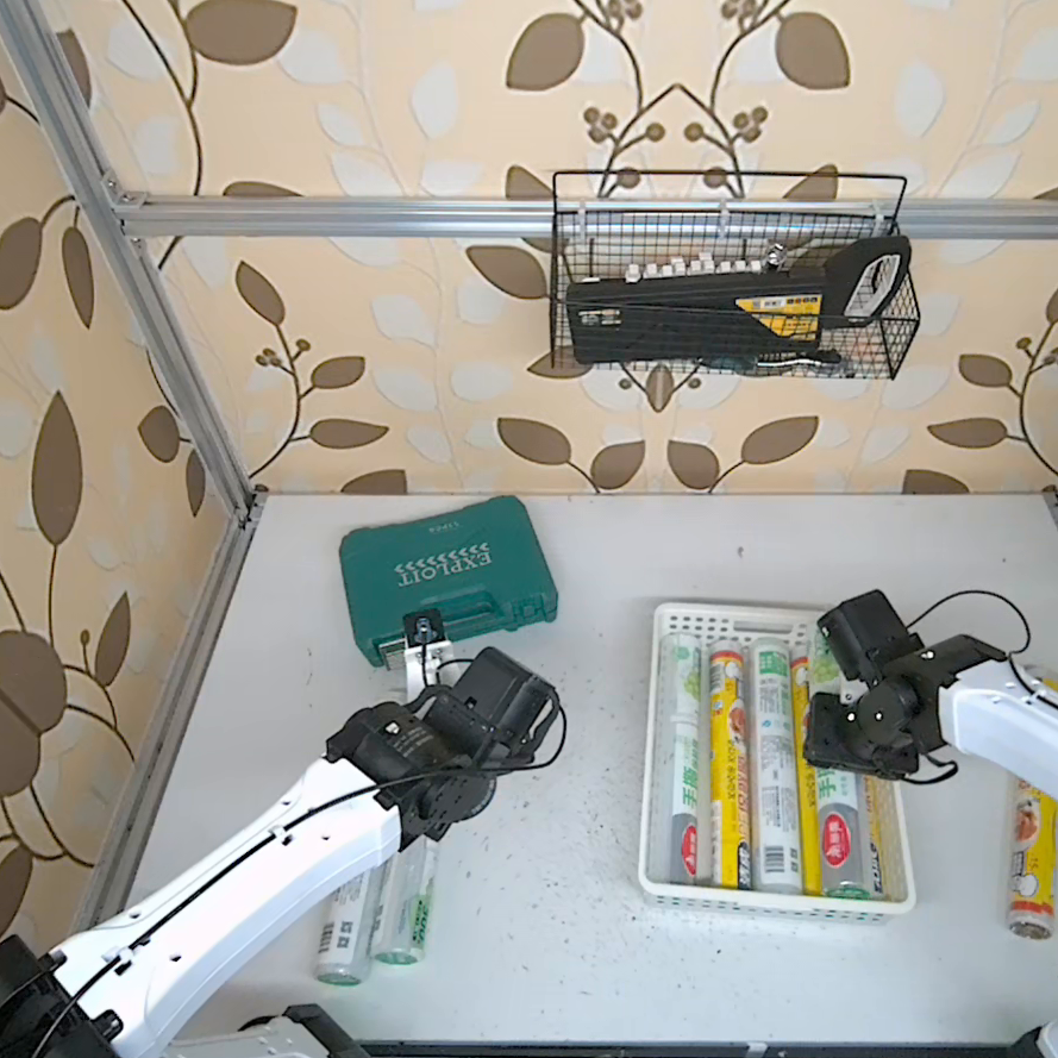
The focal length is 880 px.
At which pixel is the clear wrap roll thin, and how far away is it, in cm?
(404, 883), 84.5 cm
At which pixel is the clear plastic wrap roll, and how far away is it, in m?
(343, 956), 0.808 m
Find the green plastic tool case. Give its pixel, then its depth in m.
(480, 567), 1.083 m
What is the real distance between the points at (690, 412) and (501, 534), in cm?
29.5
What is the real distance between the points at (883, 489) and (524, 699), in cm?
79.8
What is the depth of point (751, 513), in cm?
122.2
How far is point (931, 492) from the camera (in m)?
1.27
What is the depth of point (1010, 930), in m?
0.86
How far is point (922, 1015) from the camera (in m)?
0.81
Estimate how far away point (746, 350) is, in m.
0.88
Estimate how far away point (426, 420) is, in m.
1.16
